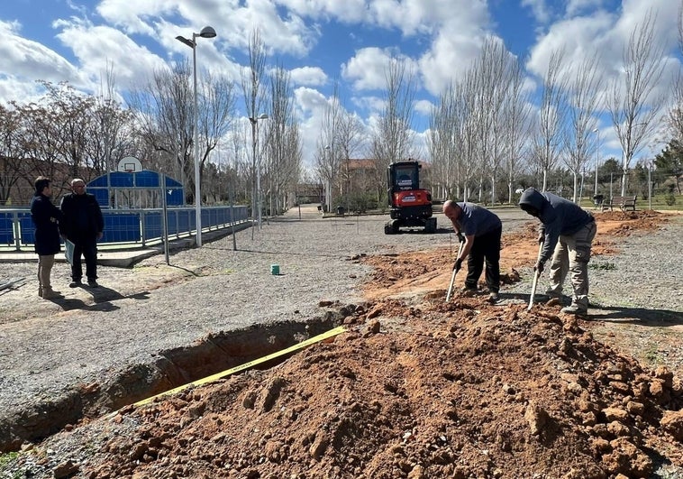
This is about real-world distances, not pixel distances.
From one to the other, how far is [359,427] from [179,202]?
79.5 ft

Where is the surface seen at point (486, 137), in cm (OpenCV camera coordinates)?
(1243, -875, 3762)

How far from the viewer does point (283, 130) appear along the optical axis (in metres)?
34.7

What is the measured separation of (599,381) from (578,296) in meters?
1.88

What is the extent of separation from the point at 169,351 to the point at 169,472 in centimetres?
201

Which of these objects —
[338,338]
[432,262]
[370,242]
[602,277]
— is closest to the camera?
[338,338]

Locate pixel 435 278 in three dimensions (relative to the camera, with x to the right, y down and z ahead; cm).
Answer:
(156, 64, 725)

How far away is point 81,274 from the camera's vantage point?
7707mm

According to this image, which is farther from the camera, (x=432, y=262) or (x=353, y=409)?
(x=432, y=262)

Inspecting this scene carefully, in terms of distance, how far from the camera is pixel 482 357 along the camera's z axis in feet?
11.1

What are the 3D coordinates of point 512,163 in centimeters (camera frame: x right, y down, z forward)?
(1534, -680, 3934)

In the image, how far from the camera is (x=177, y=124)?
3145 cm

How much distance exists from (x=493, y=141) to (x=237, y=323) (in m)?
36.8

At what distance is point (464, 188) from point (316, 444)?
36.5m

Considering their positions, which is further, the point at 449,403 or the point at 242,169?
the point at 242,169

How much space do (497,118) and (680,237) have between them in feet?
91.3

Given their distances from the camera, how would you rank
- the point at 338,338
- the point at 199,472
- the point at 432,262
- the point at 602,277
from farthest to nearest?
the point at 432,262
the point at 602,277
the point at 338,338
the point at 199,472

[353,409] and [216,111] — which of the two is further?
[216,111]

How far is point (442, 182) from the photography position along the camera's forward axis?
4253 centimetres

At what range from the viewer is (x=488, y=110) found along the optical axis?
122ft

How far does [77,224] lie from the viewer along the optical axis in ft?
23.6

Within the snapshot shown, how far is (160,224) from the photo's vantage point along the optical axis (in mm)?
13875

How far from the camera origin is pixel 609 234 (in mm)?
13320
